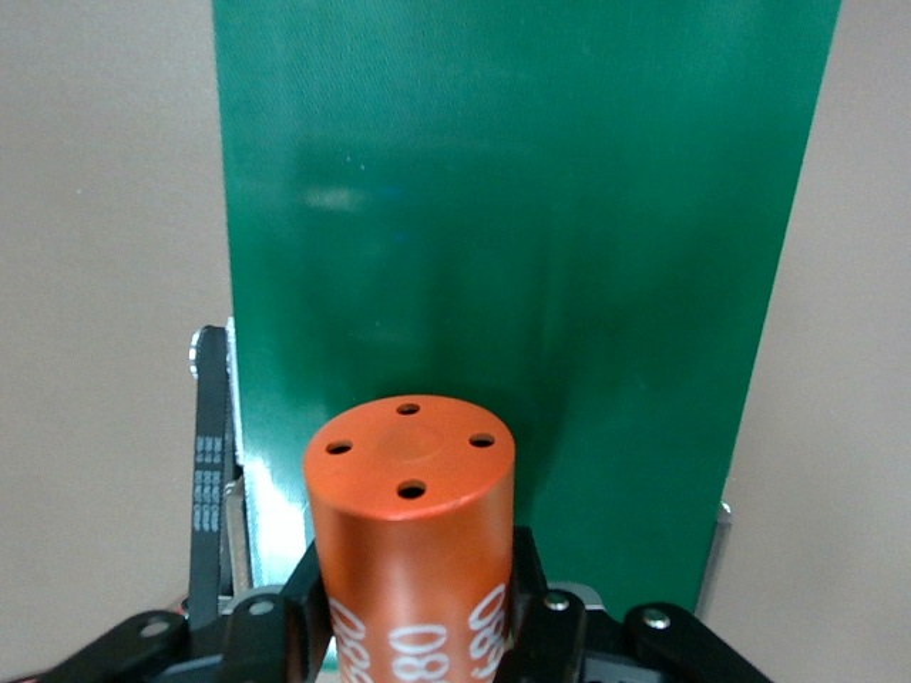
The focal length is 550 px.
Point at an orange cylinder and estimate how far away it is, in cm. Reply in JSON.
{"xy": [409, 473], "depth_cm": 11.4}
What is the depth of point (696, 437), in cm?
16.4
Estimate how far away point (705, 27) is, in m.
0.129
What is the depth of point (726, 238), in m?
0.145
